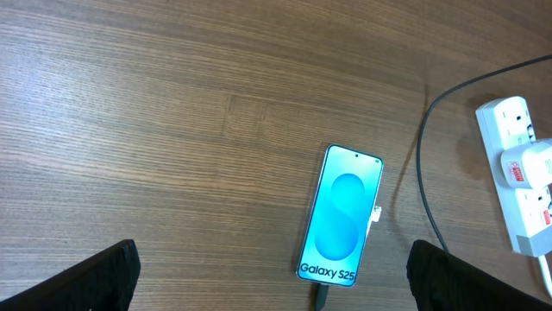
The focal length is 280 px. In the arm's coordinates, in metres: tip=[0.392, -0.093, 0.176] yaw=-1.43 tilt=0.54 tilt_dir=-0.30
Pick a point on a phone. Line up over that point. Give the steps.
Phone: pixel (343, 201)
Spot straight below the gripper: (227, 195)
Error right in the image ≈ 0.123 m
Error up in the image ≈ -0.008 m
Image right, in the arm's axes = (cos(yaw), sin(yaw)) = (cos(-1.43), sin(-1.43)) = (0.140, -0.990)
Image up, in the arm's axes = (-sin(yaw), cos(yaw)) = (0.990, 0.140)
Move = error right × image right + error up × image up = 0.123 × (0.140, -0.990) + (-0.008) × (0.990, 0.140) = (0.009, -0.123) m
Target = tip + move = (0.392, -0.093) + (0.009, -0.123) = (0.401, -0.216) m
Distance to move = √(0.009² + (-0.123)²) = 0.123 m
Lined up before moving (within 0.02 m)? 0.123 ≥ 0.02, so no
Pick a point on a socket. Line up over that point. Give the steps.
Socket: pixel (504, 122)
Spot straight below the gripper: (227, 195)
Error right in the image ≈ 0.333 m
Error up in the image ≈ 0.086 m
Image right, in the arm's axes = (cos(yaw), sin(yaw)) = (cos(-1.43), sin(-1.43)) = (0.140, -0.990)
Image up, in the arm's axes = (-sin(yaw), cos(yaw)) = (0.990, 0.140)
Move = error right × image right + error up × image up = 0.333 × (0.140, -0.990) + 0.086 × (0.990, 0.140) = (0.132, -0.318) m
Target = tip + move = (0.392, -0.093) + (0.132, -0.318) = (0.524, -0.411) m
Distance to move = √(0.132² + (-0.318)²) = 0.344 m
Lined up before moving (within 0.02 m)? 0.344 ≥ 0.02, so no
